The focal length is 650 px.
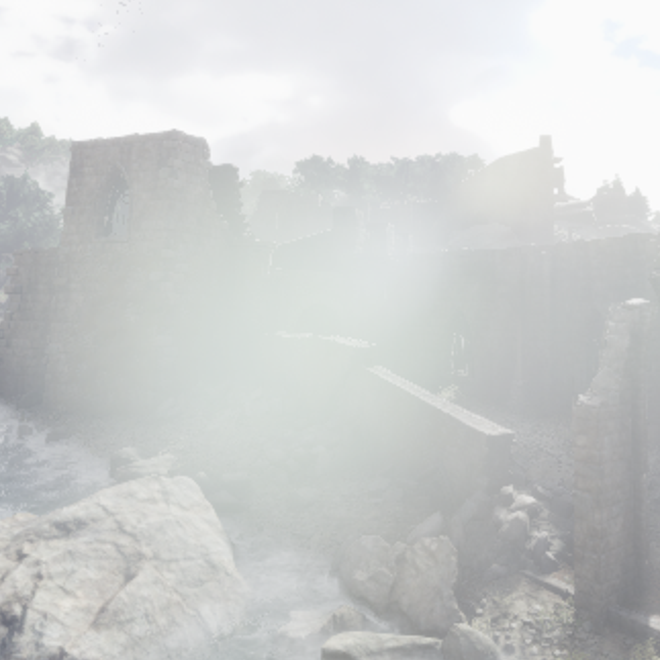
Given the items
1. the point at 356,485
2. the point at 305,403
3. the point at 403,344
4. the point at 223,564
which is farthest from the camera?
the point at 403,344

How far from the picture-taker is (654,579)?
42.6 feet

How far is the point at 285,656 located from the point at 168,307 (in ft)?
55.8

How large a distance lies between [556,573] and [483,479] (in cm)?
283

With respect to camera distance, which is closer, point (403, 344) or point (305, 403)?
point (305, 403)

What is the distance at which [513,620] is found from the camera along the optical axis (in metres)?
12.9

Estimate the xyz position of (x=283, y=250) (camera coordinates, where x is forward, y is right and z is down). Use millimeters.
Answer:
(37296, -2446, -4577)

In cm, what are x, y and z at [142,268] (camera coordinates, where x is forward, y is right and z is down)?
(2805, -731, -267)

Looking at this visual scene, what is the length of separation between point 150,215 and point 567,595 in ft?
70.1

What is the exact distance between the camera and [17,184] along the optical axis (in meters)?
75.2

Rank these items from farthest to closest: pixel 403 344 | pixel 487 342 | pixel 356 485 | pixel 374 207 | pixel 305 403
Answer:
pixel 374 207, pixel 403 344, pixel 487 342, pixel 305 403, pixel 356 485

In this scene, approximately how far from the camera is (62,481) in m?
23.3

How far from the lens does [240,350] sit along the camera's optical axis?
30.3m

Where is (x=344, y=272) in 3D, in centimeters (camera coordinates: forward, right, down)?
(3556, 90, -317)

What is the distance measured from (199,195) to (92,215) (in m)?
4.58

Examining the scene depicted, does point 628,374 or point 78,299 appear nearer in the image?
point 628,374

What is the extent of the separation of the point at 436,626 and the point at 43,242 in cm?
6138

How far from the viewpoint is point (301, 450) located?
66.7ft

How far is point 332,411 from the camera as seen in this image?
887 inches

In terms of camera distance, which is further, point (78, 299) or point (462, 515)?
point (78, 299)

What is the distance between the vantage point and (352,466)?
67.1ft

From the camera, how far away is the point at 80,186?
30171 millimetres

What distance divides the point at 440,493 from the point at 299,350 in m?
8.98
